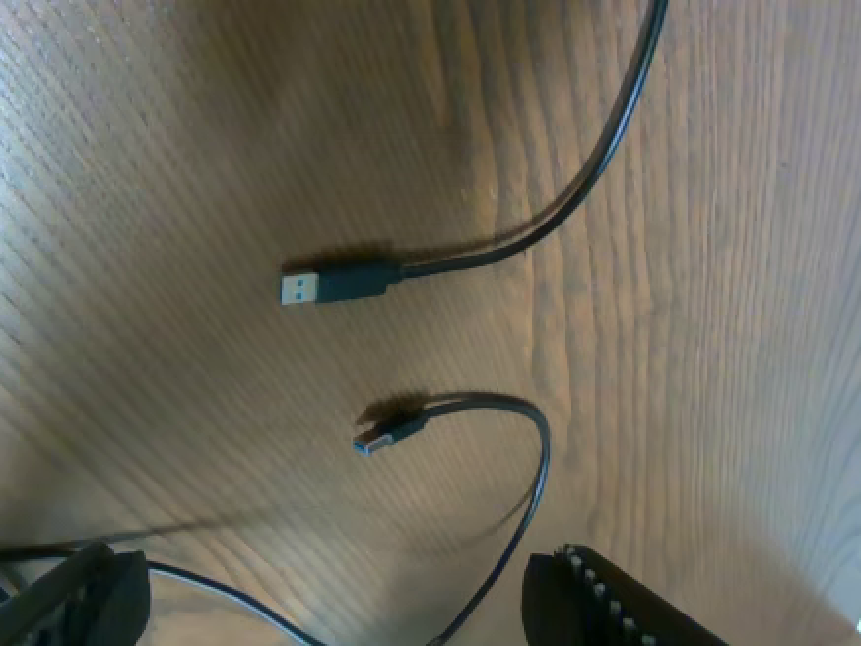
To get the smaller plug seen at (385,428) onto the USB plug seen at (331,286), is the required image direction down or up? Return JSON.
=> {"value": "up"}
Tell me: right or left, which direction moves the gripper toward the smaller plug seen at (385,428)? Return JSON.
=> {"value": "right"}
Assess: does a 100 millimeters forward motion of the gripper take the fingertips past the USB plug seen at (331,286)? Return JSON.
=> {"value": false}
